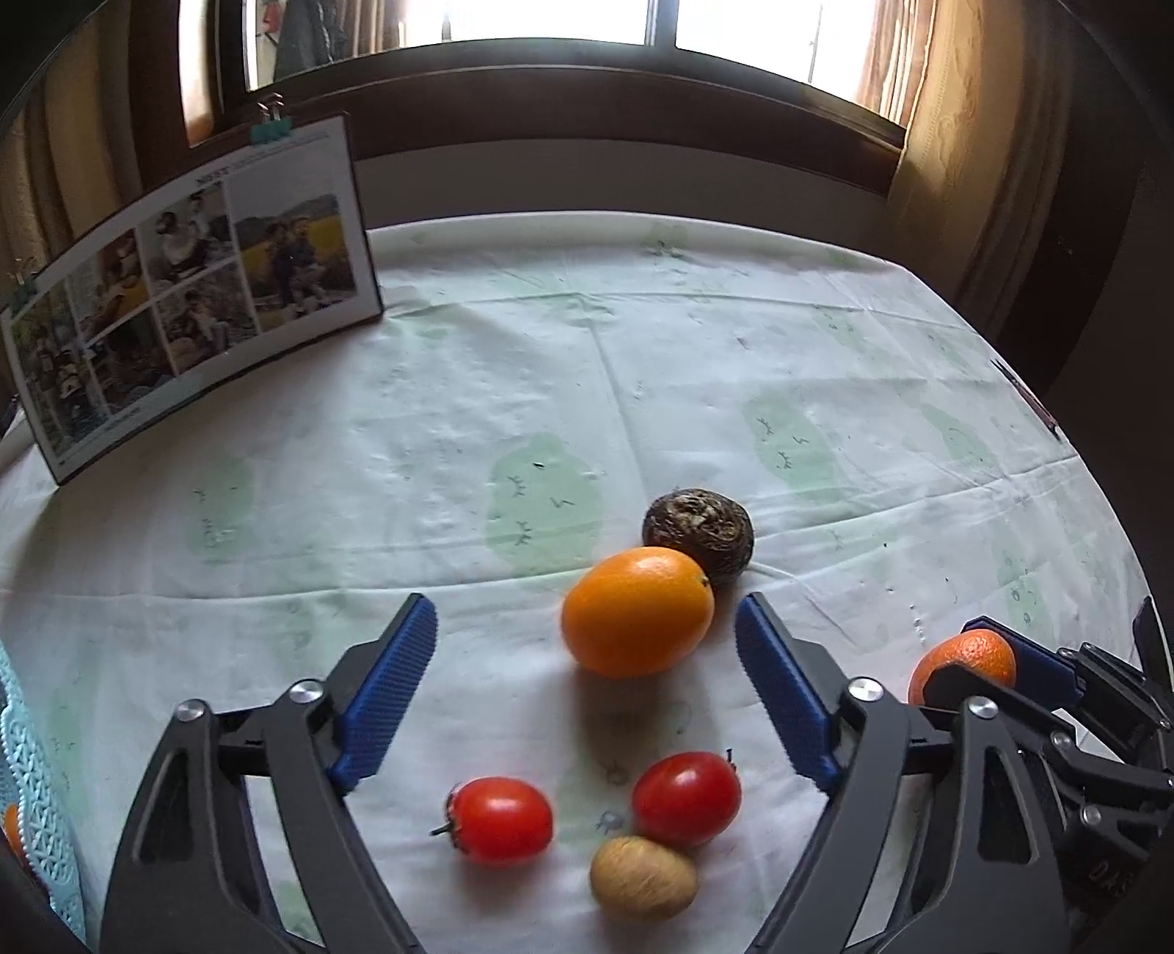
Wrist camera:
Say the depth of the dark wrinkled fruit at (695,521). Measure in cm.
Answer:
14.4 centimeters
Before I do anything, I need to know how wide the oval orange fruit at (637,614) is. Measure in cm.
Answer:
4.3 centimeters
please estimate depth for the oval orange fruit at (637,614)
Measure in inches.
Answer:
4.4 inches
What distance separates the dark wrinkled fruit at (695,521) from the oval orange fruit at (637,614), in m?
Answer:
0.044 meters
